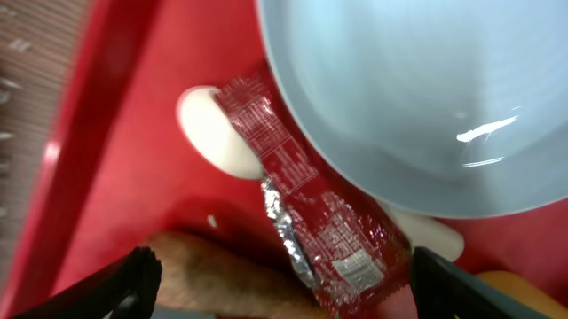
Query: Printing this photo line by line beginning at the top, would the brown stick at (222,275) start printing later than the white spoon at (217,141)?
[A] yes [B] no
Result: A
Query: If a sheet slid horizontally across the camera's lens and covered the brown stick at (222,275) before the red-and-white wrapper at (310,213), which side did it come in from, left or right?
[A] left [B] right
Result: A
Query: If the white spoon at (217,141) got shoved toward the red-and-white wrapper at (310,213), would it move to the right from the camera's view?
[A] no [B] yes
Result: B
Query: Moving your eyes upward from the bottom of the picture, which do you hit first: the red-and-white wrapper at (310,213) or the brown stick at (222,275)?
[A] the brown stick [B] the red-and-white wrapper
Result: A
